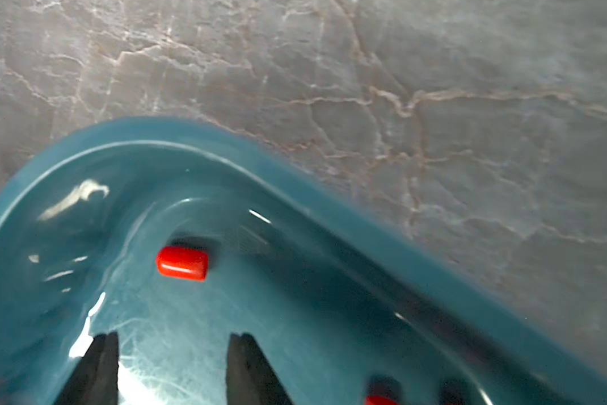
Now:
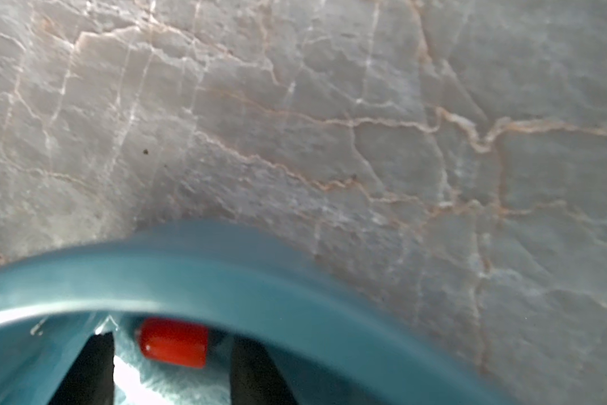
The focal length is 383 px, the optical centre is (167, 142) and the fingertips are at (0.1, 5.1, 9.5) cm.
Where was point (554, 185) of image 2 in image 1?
[462, 138]
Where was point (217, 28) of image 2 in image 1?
[212, 42]
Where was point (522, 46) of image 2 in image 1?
[428, 39]
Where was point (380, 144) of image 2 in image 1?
[330, 115]
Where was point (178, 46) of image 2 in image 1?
[186, 57]
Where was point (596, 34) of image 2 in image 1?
[482, 27]
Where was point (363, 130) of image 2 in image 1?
[317, 106]
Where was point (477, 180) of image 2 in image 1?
[403, 137]
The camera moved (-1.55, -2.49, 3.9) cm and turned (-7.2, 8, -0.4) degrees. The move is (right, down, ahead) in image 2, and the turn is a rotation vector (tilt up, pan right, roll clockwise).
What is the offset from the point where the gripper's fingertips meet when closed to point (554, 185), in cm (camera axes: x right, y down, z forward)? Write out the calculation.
Match in image 1: (462, 138)
Lens distortion: small
Without the rotation = (462, 138) rotated by (7.2, -8, 0.4) degrees = (387, 94)
Disparity in x = 387 − 554 = -167 px
Pixels from centre = 387 − 167 = 220 px
Depth = (focal length × move right − pixels from centre × move ahead) / disparity = (383 × (-1.55) − 220 × 3.9) / (-167) = (-593.65 − 858) / (-167) = -1451.65 / (-167) = 8.7 cm
Right of the camera = (x − centre x) × depth / focal length = (554 − 167) × 8.7 / 383 = 8.8 cm
Down from the camera = (y − centre y) × depth / focal length = (185 − 142) × 8.7 / 383 = 1.0 cm
Offset = (right, down, depth) − fingertips = (8.8, 1.0, 8.7) − (0.1, 5.1, 9.5) = (8.7, -4.1, -0.8) cm
Between the fingers? no
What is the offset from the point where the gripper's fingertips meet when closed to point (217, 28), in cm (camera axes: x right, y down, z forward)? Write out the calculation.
Match in image 1: (212, 42)
Lens distortion: small
Without the rotation = (212, 42) rotated by (7.2, -8, 0.4) degrees = (160, -10)
Disparity in x = 160 − 217 = -57 px
Pixels from centre = 160 − 167 = -7 px
Depth = (focal length × move right − pixels from centre × move ahead) / disparity = (383 × (-1.55) − (-7) × 3.9) / (-57) = (-593.65 − (-27.3)) / (-57) = -566.35 / (-57) = 9.9 cm
Right of the camera ≈ 1.3 cm
Down from the camera ≈ -2.8 cm
Offset = (right, down, depth) − fingertips = (1.3, -2.8, 9.9) − (0.1, 5.1, 9.5) = (1.2, -7.9, 0.4) cm
Between the fingers? no
